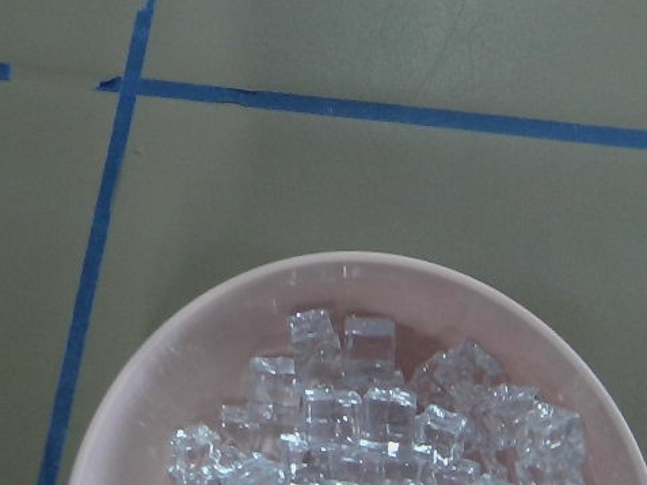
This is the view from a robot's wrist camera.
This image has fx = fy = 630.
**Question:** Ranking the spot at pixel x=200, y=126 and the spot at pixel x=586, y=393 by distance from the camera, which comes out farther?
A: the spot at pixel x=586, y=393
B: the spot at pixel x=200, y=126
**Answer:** B: the spot at pixel x=200, y=126

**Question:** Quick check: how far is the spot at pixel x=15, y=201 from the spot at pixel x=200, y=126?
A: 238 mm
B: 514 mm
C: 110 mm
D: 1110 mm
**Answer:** C: 110 mm

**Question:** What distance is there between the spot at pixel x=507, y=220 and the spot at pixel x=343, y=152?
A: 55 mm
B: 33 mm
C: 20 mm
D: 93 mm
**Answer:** D: 93 mm

